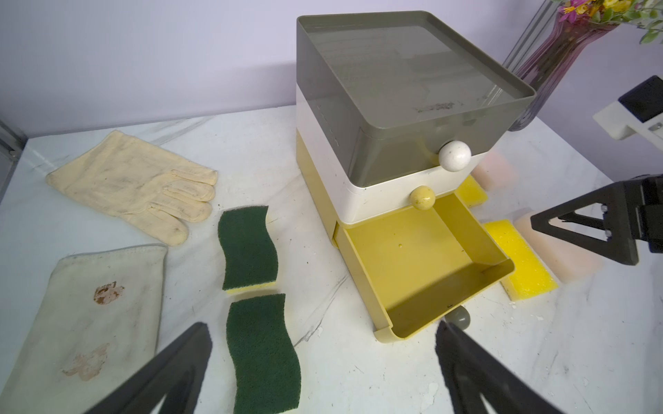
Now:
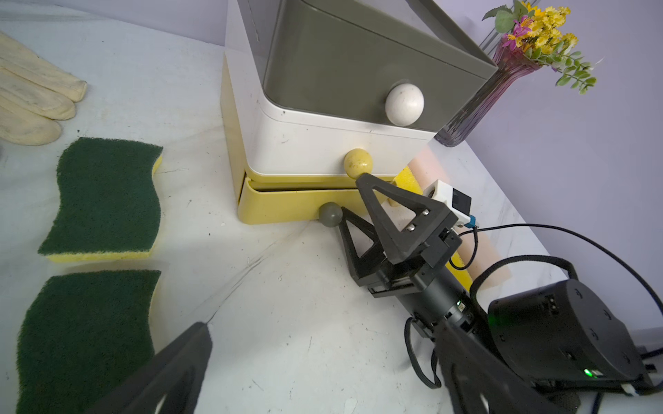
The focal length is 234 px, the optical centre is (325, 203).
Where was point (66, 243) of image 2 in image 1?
[234, 282]
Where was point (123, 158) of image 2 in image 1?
[248, 220]
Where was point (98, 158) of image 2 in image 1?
[236, 224]
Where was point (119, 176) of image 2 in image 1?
[249, 233]
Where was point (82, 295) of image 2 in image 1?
[249, 312]
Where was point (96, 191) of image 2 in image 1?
[240, 246]
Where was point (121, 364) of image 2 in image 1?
[277, 353]
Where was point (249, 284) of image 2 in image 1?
[341, 296]
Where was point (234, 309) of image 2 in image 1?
[334, 316]
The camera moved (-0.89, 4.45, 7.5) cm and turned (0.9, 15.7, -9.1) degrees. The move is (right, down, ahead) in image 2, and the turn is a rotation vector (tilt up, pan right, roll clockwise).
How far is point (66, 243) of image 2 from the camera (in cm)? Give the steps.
In image 1: (234, 282)
Lens distortion: small
Without the rotation = (234, 282) rotated by (-0.9, -15.7, 9.1) degrees = (133, 276)
Disparity in x = 133 - 66 = 67 px
Pixels from centre = 133 - 325 = -192 px
Depth = (focal length · move right - pixels from centre · move ahead) / disparity = (234 · (-0.89) - (-192) · 7.5) / 67 = (-208.26 - (-1440)) / 67 = 1231.74 / 67 = 18.4 cm
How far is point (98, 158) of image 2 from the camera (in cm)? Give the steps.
In image 1: (236, 224)
Lens distortion: small
Without the rotation = (236, 224) rotated by (-0.9, -15.7, 9.1) degrees = (149, 209)
Disparity in x = 149 - 98 = 51 px
Pixels from centre = 149 - 325 = -176 px
Depth = (focal length · move right - pixels from centre · move ahead) / disparity = (234 · (-0.89) - (-176) · 7.5) / 51 = (-208.26 - (-1320)) / 51 = 1111.74 / 51 = 21.8 cm
